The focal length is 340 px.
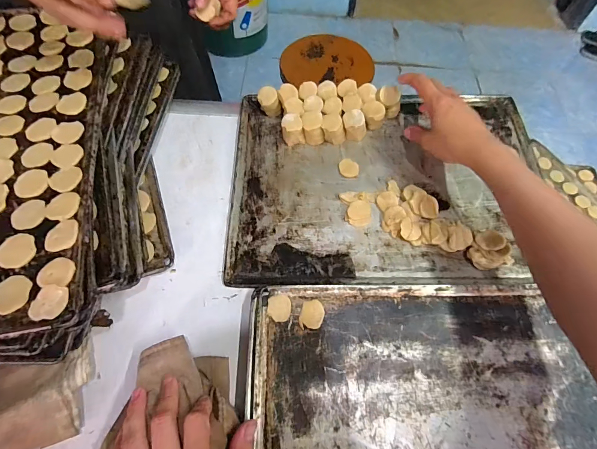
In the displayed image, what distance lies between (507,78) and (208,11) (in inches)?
70.95

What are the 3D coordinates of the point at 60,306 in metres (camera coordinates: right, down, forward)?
(-0.201, 0.069, 0.286)

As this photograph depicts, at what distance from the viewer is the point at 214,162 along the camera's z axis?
514 millimetres

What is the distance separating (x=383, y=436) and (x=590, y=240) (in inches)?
10.71

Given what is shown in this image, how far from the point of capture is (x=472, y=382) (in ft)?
1.205

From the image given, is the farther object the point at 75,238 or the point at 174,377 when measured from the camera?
the point at 174,377

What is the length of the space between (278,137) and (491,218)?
1.103 ft

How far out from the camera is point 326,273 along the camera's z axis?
0.435m

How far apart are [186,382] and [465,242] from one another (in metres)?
0.371

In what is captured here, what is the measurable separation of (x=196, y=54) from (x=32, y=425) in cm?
66.1

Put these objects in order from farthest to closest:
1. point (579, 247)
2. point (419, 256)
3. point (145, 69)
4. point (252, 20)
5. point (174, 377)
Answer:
point (252, 20) > point (145, 69) > point (419, 256) > point (174, 377) > point (579, 247)

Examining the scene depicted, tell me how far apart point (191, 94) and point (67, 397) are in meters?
0.582

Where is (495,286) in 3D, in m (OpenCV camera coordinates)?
(0.239, 0.075, 0.410)

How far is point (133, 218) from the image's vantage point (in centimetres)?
41.6

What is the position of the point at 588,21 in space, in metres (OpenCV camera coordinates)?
(1.674, -1.172, 1.954)

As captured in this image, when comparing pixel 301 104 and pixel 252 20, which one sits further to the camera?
pixel 252 20

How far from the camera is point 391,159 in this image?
524 mm

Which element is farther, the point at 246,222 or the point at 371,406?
the point at 246,222

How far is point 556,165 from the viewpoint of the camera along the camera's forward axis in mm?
795

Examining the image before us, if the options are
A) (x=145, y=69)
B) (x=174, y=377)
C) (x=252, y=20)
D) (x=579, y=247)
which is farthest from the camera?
(x=252, y=20)

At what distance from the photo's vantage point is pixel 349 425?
13.75 inches

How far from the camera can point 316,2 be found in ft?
6.220

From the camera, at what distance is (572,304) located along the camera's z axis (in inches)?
12.11
